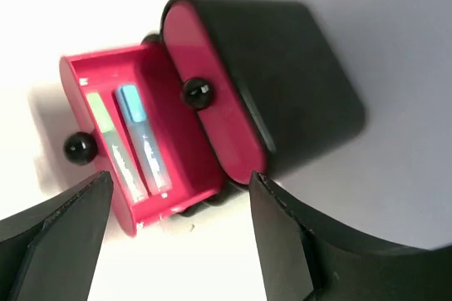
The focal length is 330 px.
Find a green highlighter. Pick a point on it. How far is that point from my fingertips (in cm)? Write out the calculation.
Where the fingertips would meet: at (180, 180), depth ≈ 14.9 cm
Green highlighter: at (128, 172), depth ≈ 30.1 cm
Forward = object depth - fingertip depth = 30.1 - 14.9 = 15.2 cm
Right of the fingertips ≈ -5.4 cm
Down from the fingertips ≈ 1.0 cm
Total distance = √(forward² + right² + down²) = √(15.2² + (-5.4)² + 1.0²) = 16.2 cm
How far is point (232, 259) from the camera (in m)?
0.42
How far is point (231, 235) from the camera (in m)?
0.44
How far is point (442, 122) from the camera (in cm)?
34.4
